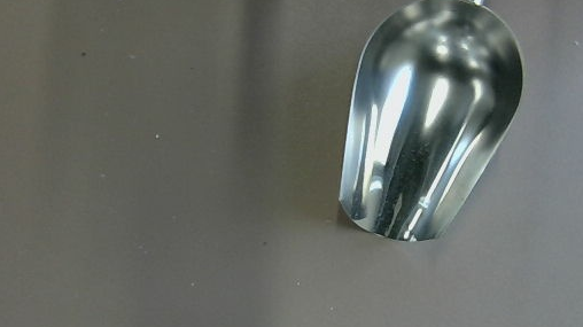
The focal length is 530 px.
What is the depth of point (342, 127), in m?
0.343
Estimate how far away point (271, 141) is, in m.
0.341
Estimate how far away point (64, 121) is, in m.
0.337
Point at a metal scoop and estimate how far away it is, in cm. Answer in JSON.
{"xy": [440, 74], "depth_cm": 32.2}
